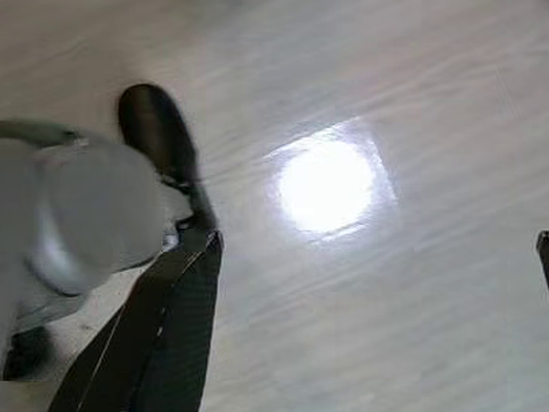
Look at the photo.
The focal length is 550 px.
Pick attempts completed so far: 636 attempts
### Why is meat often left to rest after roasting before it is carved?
Resting lets the juices settle back into the meat, so less runs out when it is cut.

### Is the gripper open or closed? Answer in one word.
Open

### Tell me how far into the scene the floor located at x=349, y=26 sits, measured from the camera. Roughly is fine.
~59 centimetres

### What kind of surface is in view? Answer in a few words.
A pale, wood-look surface

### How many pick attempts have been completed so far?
So far, 636 pick attempts have been completed.

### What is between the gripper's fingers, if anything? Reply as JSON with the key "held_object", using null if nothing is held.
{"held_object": null}

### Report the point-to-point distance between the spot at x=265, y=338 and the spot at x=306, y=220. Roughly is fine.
~15 centimetres

